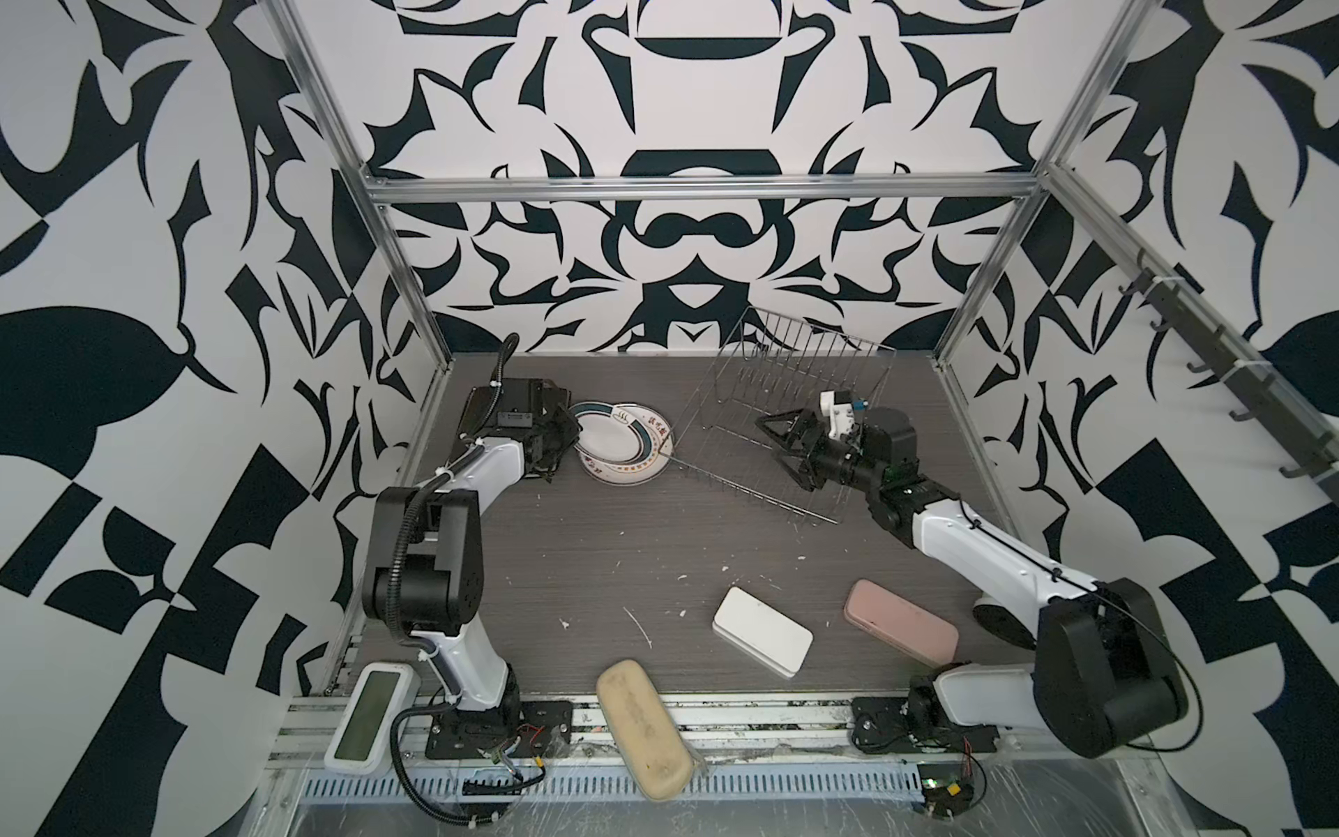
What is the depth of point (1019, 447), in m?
1.024
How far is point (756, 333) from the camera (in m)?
1.255
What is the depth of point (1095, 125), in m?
0.855
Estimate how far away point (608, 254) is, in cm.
109.6
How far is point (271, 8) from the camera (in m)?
0.736
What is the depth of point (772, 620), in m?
0.814
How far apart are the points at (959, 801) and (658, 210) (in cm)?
105.6
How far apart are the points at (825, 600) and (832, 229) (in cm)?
69.9
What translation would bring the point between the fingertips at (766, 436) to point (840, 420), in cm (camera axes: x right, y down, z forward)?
10.4, -2.6, -4.0
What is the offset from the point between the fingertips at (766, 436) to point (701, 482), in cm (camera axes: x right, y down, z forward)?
-9.3, 9.3, 15.2
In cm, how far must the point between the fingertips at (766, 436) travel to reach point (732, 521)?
21.8
